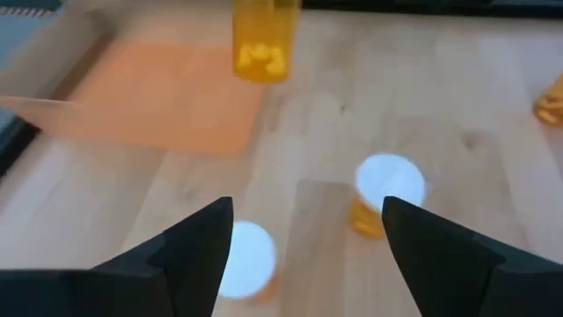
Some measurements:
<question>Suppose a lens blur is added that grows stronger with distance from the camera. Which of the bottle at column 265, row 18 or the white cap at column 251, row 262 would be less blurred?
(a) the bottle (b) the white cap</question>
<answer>a</answer>
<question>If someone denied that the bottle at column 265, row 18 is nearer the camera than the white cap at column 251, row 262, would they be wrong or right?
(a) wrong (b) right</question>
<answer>a</answer>
